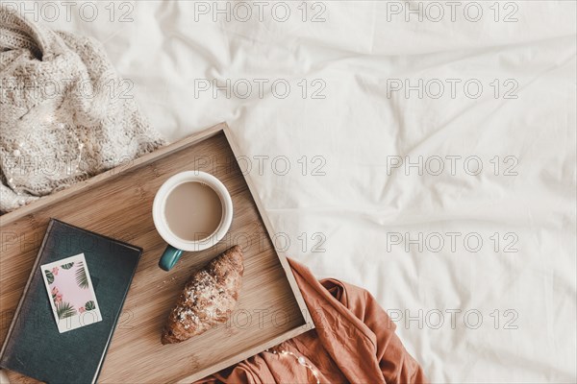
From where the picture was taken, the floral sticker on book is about 946 millimeters away.
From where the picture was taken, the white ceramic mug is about 925 millimeters away.
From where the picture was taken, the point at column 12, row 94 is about 962 millimeters away.
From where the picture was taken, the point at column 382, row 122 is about 1048 millimeters away.
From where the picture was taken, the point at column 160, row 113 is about 1027 millimeters away.
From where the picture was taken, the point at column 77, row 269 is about 949 millimeters away.
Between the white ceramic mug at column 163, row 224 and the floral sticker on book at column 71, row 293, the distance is 141 millimeters.
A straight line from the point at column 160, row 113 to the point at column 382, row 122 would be 288 millimeters long.
